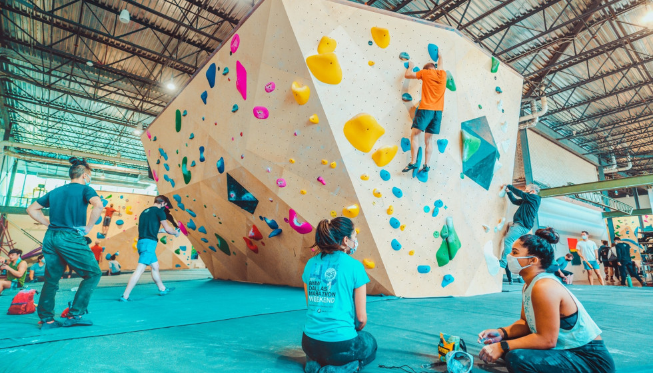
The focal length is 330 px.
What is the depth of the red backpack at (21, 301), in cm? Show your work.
Opposite edges: (7, 309), (35, 309)
Physical size ≈ 27.3 cm
Size in the image = 35 - 7 = 28 px
Depth = focal length · physical size / size in the image = 330 · 27.3 / 28 = 321.8 cm
